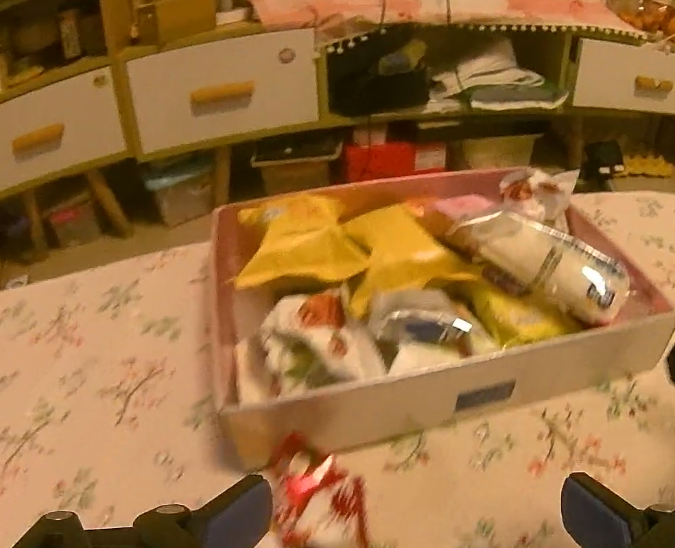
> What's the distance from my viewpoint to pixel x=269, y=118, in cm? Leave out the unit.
99
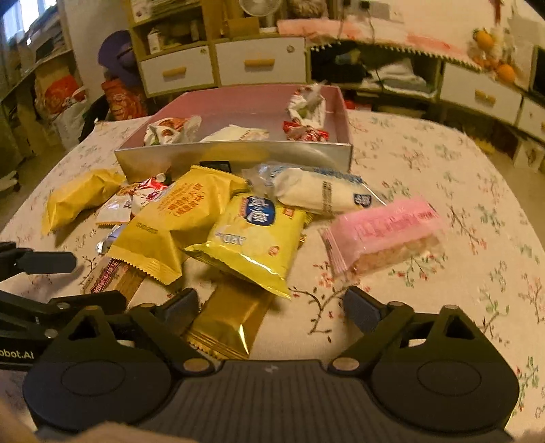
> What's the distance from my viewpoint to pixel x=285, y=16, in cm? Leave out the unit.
85
